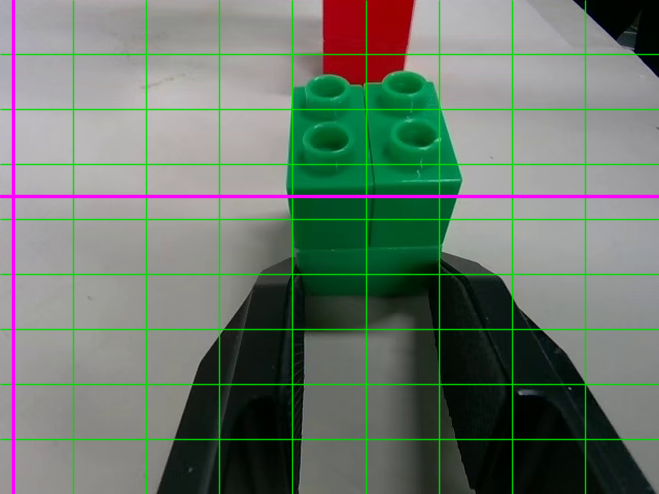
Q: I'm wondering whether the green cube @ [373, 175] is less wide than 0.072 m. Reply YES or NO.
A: YES
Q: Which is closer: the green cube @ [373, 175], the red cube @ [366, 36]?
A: the green cube
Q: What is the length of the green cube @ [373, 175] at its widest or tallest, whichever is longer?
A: 0.05 m
